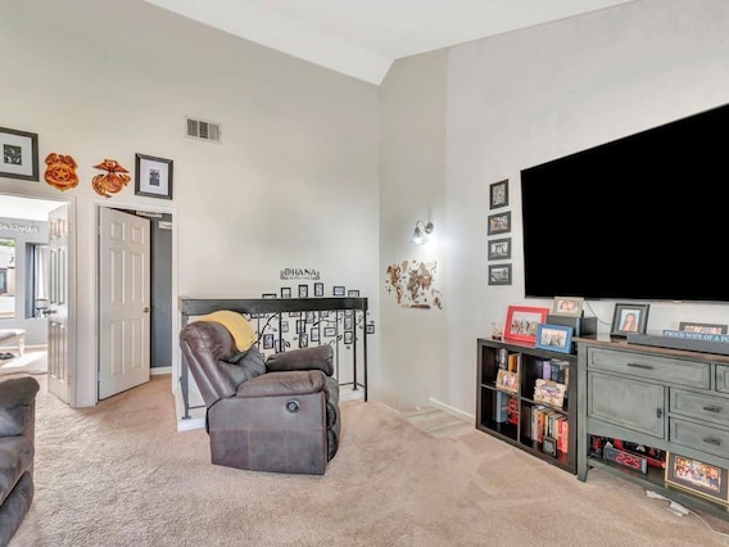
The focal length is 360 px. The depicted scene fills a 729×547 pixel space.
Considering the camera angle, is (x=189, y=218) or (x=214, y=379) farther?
(x=189, y=218)

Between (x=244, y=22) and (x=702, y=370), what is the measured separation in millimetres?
5023

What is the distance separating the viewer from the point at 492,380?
301 cm

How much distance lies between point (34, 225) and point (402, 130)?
23.5 ft

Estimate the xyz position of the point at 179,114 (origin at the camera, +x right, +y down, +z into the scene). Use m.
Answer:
(-1.99, -1.70, 3.83)

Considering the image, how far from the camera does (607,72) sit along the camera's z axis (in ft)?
8.37

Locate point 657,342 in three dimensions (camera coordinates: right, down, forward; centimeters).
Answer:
(155, 36, 198)

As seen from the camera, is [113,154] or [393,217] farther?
[393,217]

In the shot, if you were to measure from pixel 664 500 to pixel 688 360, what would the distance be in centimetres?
85

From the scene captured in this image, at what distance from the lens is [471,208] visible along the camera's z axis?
354cm

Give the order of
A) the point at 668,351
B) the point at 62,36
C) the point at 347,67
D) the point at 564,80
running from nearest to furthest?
the point at 668,351 < the point at 564,80 < the point at 62,36 < the point at 347,67

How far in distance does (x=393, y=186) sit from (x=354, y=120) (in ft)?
3.60

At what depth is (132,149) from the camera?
361cm

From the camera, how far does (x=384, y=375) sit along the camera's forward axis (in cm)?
496

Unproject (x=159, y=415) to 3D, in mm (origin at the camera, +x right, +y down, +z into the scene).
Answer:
(-1871, 1295, 3265)

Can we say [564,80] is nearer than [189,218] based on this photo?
Yes

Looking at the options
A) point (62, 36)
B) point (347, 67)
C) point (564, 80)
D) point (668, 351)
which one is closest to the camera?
point (668, 351)

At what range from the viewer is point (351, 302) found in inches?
148

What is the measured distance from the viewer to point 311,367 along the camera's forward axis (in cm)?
284

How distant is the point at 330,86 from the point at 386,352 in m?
3.60

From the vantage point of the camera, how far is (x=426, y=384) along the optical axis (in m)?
4.11

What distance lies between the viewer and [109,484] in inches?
83.1

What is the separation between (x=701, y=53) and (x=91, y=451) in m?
4.62
